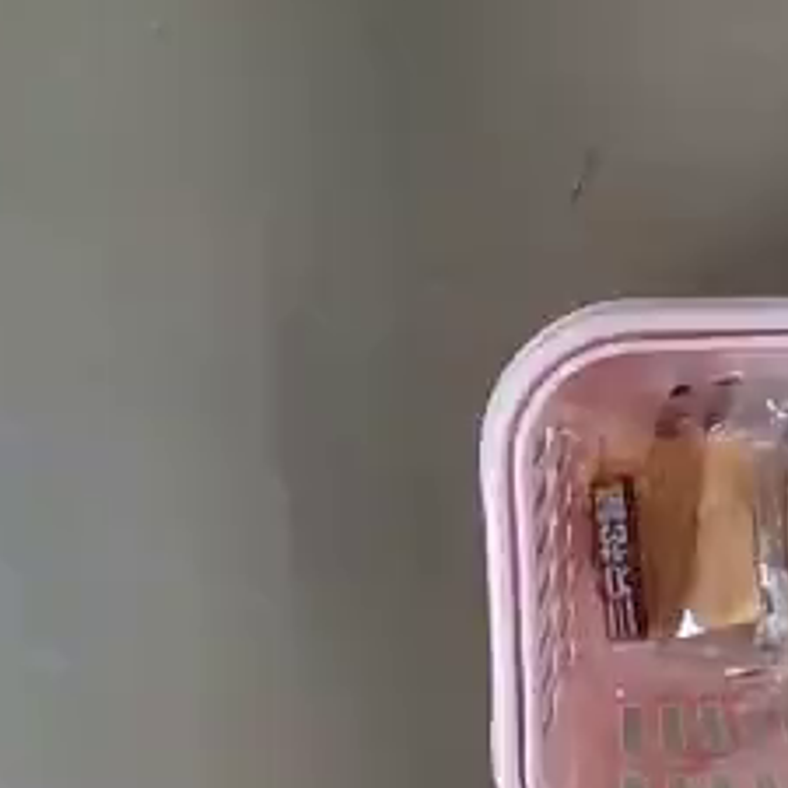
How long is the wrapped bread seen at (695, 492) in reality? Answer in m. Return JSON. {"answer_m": 0.074}
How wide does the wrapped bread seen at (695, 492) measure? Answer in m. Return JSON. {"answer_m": 0.043}
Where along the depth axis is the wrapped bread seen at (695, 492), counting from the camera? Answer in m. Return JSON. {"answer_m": 0.500}
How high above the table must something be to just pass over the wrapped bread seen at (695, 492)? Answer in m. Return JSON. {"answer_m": 0.085}
